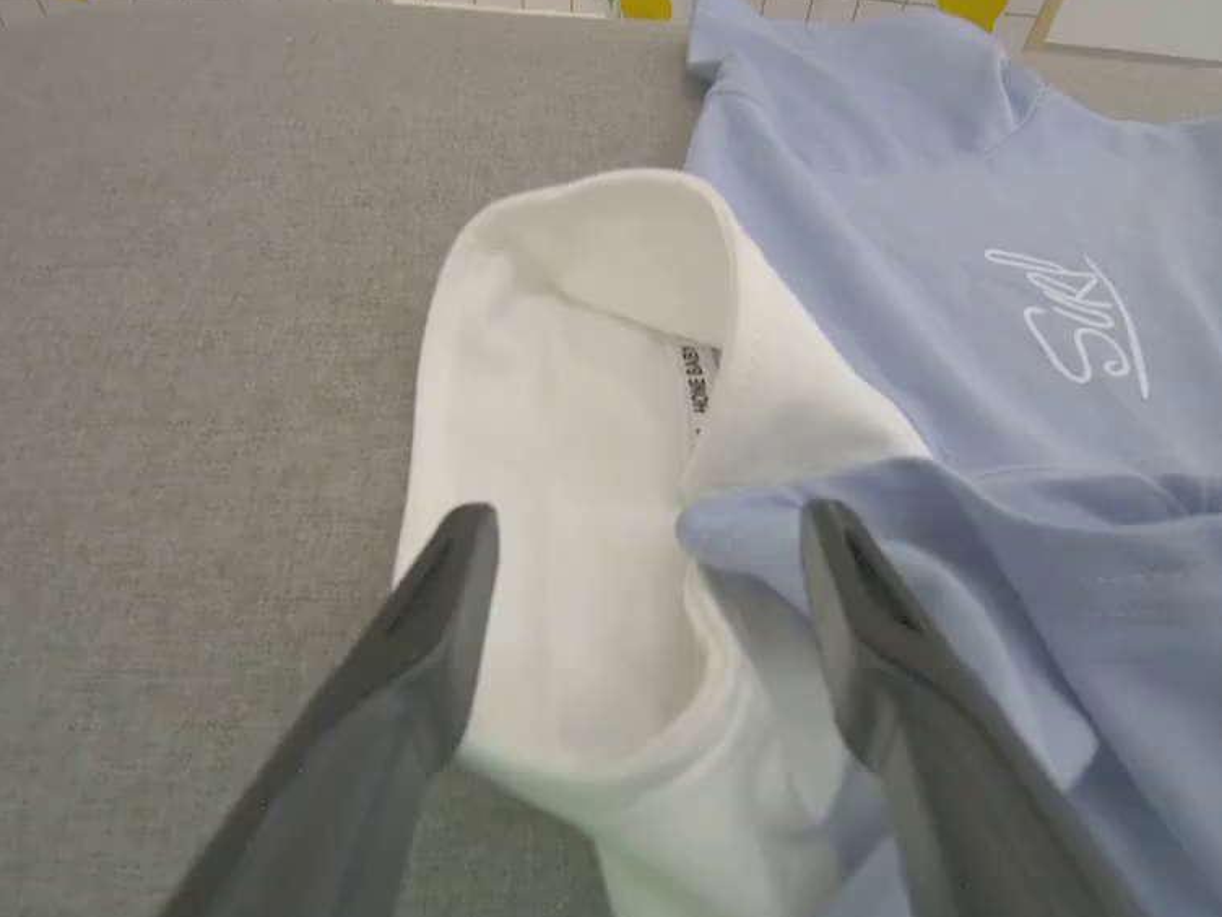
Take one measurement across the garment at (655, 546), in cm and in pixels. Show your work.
True span: about 14.7 cm
Edge pixels: (615, 912), (697, 180)
Apparent span = sqrt((697 - 615)^2 + (912 - 180)^2) = 737 px
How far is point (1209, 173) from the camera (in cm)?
30.2
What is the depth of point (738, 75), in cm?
29.5
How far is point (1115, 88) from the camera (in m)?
0.347
